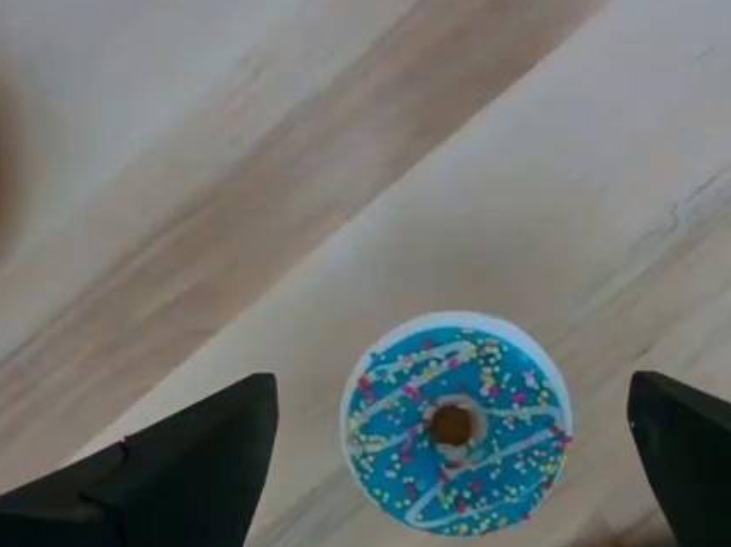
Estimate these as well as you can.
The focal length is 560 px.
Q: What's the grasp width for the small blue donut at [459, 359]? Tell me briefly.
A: Maybe 5 centimeters.
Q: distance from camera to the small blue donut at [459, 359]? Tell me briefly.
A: 12 centimeters from the camera.
